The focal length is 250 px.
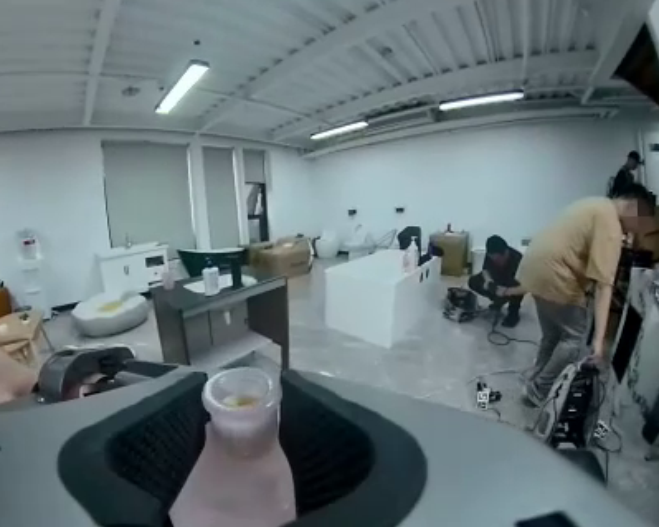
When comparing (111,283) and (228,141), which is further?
(228,141)

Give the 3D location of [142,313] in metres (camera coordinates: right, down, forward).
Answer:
(-2.132, 0.633, 2.328)

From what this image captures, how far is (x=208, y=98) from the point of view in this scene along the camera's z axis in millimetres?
2891

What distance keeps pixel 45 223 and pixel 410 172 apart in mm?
6523

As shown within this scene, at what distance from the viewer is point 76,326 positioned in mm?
1820

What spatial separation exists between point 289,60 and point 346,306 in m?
2.740

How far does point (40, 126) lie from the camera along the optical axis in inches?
59.79

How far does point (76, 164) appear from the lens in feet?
7.184

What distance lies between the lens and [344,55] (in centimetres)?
247.1

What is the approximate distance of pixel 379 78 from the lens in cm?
315.8

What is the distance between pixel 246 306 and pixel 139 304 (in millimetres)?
1570

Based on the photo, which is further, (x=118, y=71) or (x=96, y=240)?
(x=96, y=240)

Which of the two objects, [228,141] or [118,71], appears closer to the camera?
[118,71]

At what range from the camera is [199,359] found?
151.1 cm

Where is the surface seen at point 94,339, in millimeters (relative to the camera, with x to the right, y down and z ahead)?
(-2394, 887, 1800)

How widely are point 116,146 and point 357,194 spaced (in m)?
5.054

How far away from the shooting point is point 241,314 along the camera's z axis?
1.944 metres

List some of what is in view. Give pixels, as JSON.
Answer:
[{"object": "small container", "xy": [233, 478]}]
